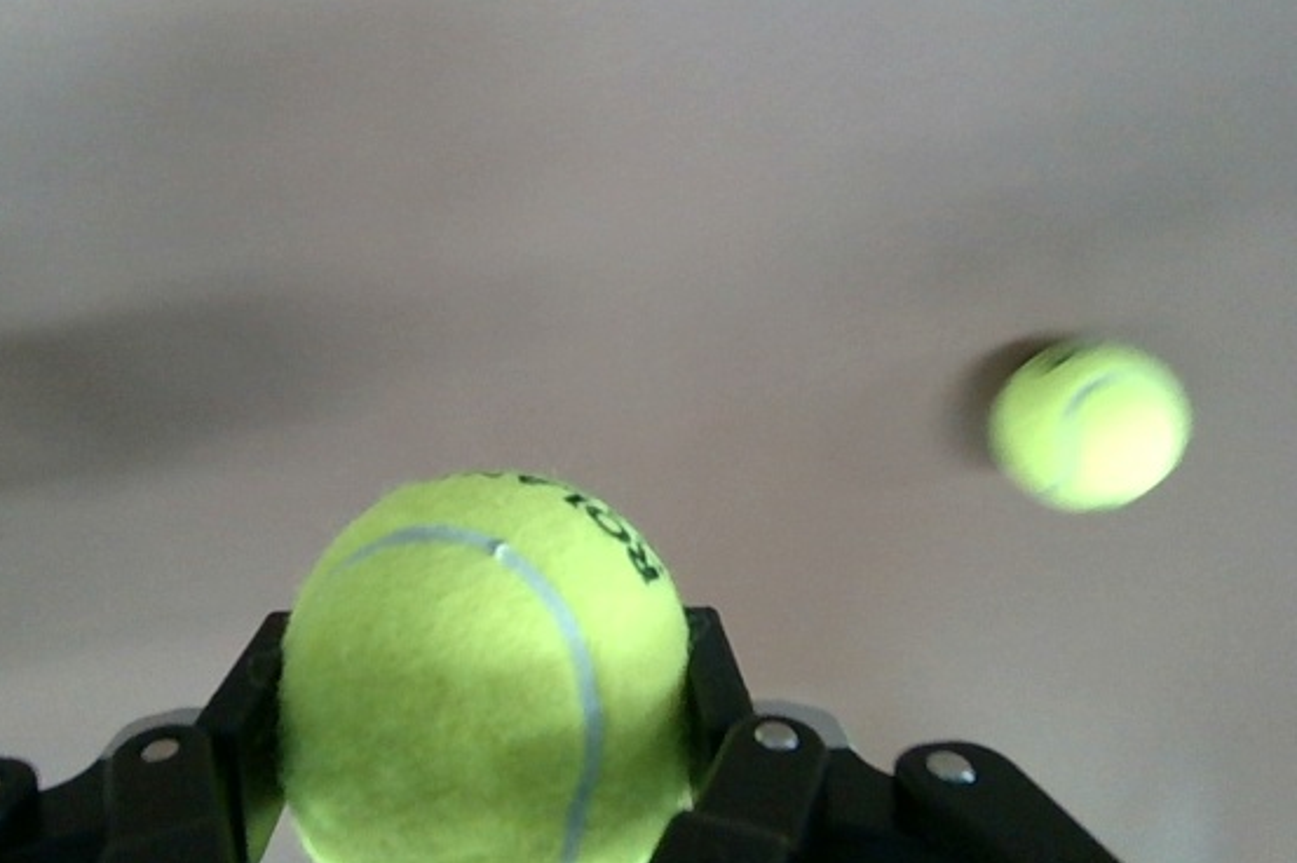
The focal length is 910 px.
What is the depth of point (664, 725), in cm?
12.5
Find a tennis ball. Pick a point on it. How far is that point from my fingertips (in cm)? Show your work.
Where the fingertips would meet: at (492, 646), depth ≈ 16.4 cm
Tennis ball: at (486, 641), depth ≈ 11.9 cm
Forward = object depth - fingertip depth = 11.9 - 16.4 = -4.5 cm
Right of the fingertips ≈ 0.2 cm
Down from the fingertips ≈ -1.7 cm
Total distance = √(forward² + right² + down²) = √((-4.5)² + 0.2² + (-1.7)²) = 4.8 cm
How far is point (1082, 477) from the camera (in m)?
0.36
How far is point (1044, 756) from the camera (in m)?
0.50
